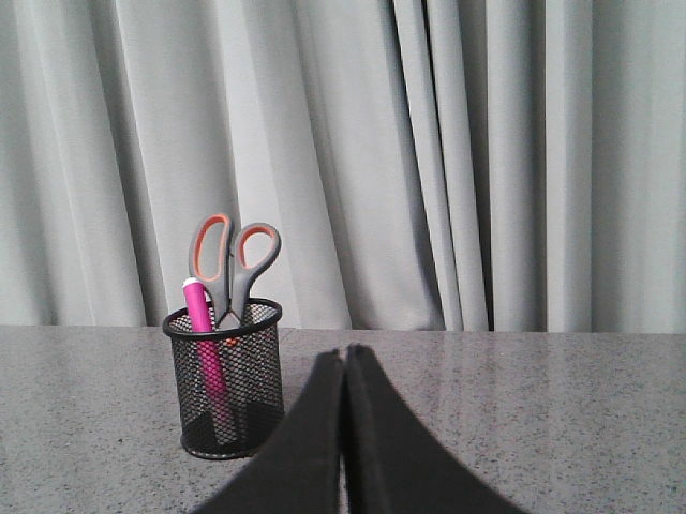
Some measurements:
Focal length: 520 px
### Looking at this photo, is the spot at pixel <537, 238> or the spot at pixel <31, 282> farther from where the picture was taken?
The spot at pixel <31, 282>.

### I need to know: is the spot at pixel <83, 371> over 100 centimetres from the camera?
No.

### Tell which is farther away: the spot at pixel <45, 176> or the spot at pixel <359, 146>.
The spot at pixel <45, 176>.

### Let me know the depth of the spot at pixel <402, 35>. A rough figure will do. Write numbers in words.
Fifty-seven centimetres.

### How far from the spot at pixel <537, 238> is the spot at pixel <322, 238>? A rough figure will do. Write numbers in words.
Twenty-five centimetres.

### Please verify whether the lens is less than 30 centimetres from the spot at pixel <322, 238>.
No.

